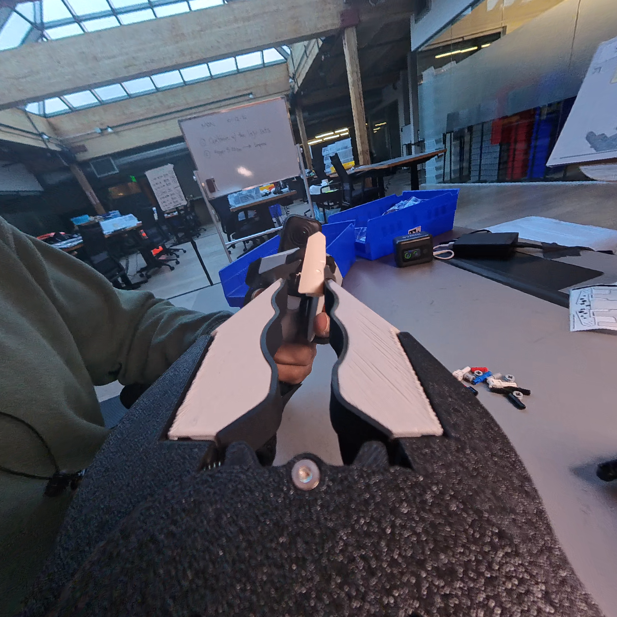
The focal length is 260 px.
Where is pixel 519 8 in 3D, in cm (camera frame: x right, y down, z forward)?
(270.9, -385.0, 331.9)

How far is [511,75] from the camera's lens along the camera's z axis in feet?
11.68

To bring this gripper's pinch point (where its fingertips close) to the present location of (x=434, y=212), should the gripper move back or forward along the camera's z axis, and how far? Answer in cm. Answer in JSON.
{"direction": "forward", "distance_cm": 50.1}

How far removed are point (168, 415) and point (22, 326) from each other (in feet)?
0.85

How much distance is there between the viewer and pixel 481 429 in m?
0.06

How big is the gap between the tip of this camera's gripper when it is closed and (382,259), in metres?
0.53

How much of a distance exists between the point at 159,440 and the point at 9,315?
0.27 metres

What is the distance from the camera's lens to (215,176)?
2253 mm

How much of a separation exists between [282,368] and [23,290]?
0.824ft

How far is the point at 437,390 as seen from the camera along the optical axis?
2.92 inches

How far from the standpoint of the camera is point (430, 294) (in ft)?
1.46

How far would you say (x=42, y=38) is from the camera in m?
4.49

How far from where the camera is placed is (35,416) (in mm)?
194

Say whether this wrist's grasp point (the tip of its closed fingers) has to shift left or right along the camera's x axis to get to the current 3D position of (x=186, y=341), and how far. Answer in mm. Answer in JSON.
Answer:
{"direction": "left", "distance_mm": 157}

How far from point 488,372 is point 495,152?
5580 mm

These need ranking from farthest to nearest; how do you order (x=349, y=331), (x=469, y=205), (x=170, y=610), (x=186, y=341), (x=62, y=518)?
(x=469, y=205) > (x=186, y=341) > (x=62, y=518) > (x=349, y=331) > (x=170, y=610)

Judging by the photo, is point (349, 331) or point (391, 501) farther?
point (349, 331)

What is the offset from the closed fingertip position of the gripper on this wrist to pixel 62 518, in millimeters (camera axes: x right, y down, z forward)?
(-181, 169, 38)

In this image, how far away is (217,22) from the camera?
13.314ft

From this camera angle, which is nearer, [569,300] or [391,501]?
[391,501]

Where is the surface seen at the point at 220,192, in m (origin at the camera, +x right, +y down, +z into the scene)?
(-0.788, -1.035, 2.320)

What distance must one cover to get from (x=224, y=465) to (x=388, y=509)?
0.122 ft

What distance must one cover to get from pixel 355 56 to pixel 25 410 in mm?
6441

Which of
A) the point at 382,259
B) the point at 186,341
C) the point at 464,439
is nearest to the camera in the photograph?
the point at 464,439

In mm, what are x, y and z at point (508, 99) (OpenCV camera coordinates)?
(2845, -2978, 3688)

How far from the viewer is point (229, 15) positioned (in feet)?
13.30

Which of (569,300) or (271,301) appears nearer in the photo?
(271,301)
